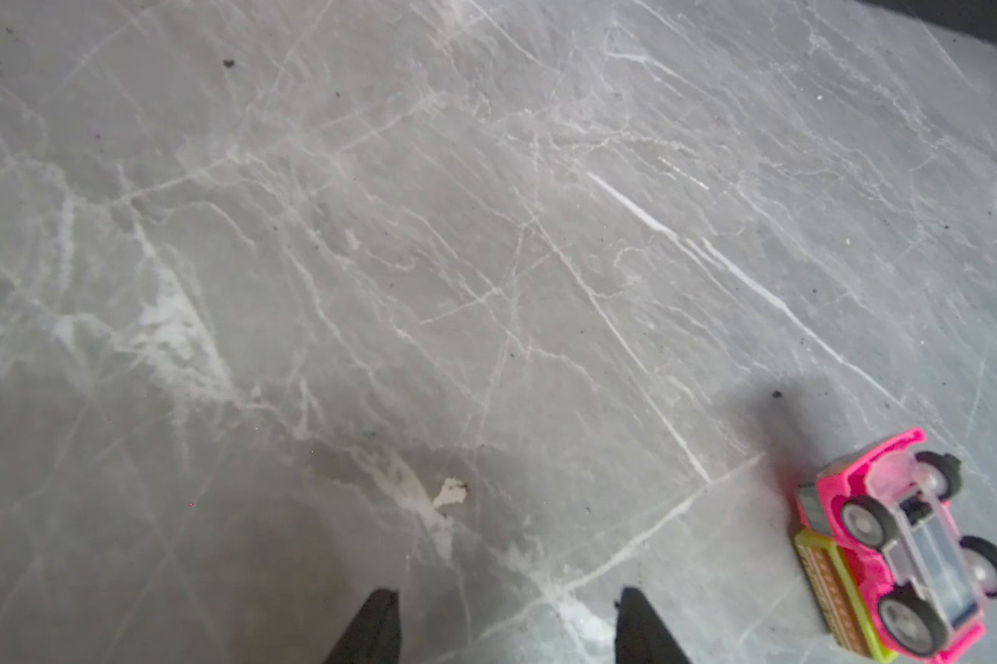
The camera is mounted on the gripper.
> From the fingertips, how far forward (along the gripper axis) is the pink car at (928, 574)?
About 19 mm.
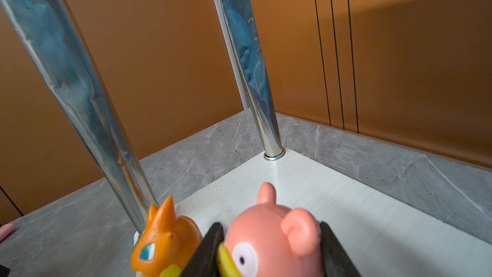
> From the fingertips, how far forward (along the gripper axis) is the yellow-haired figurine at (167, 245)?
About 14 mm.
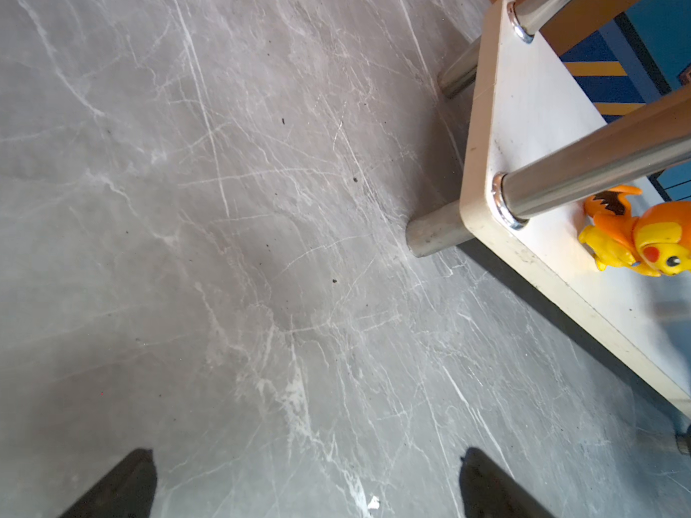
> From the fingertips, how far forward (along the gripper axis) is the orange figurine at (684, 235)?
About 98 mm.
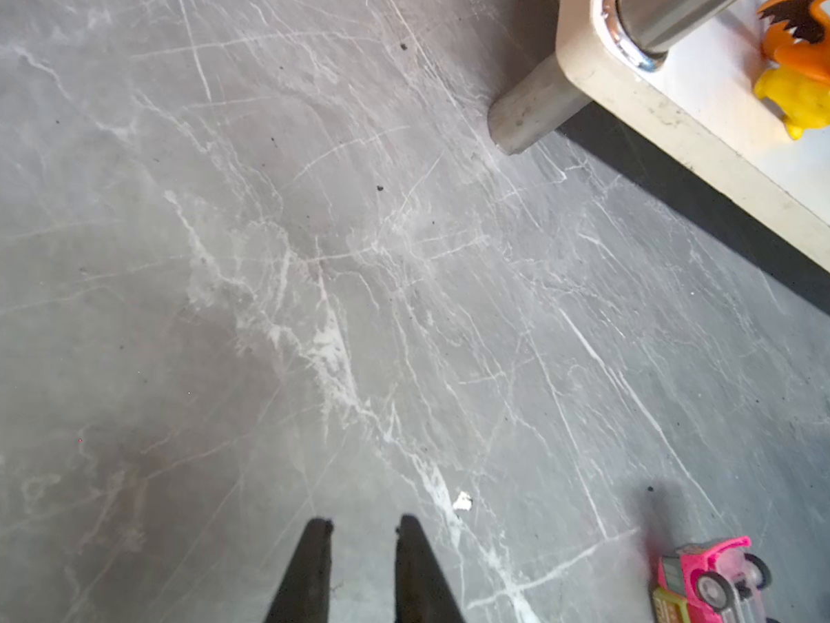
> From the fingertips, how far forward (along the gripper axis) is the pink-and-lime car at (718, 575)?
About 41 mm.
